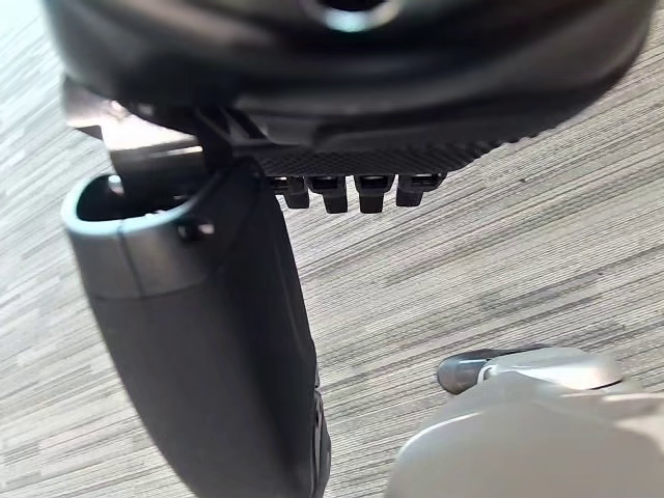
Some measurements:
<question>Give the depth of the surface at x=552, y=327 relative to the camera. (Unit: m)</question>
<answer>0.541 meters.</answer>
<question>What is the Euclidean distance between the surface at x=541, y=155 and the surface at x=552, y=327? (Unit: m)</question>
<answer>0.317 meters.</answer>
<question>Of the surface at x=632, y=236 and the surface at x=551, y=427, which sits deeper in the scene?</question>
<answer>The surface at x=632, y=236.</answer>
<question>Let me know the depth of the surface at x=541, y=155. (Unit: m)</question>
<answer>0.590 meters.</answer>
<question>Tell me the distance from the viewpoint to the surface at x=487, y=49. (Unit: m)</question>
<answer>0.043 meters.</answer>
